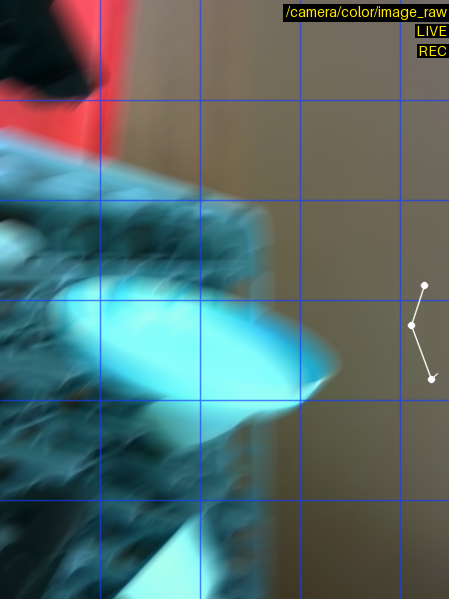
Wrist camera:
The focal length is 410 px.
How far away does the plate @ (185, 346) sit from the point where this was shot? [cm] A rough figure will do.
32
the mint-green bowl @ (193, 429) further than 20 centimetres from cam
Yep
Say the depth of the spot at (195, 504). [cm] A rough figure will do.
38
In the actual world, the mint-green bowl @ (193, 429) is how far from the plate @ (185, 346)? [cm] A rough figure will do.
6
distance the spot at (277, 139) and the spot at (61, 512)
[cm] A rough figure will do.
63
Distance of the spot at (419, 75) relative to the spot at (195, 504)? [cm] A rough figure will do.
61
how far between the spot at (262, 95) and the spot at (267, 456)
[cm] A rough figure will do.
57
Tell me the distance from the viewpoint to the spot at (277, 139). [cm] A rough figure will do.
63
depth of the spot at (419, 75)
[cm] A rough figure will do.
55
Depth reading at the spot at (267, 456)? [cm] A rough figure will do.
62
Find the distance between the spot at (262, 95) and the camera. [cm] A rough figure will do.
65
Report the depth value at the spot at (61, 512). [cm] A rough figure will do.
8
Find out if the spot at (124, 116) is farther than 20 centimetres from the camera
Yep
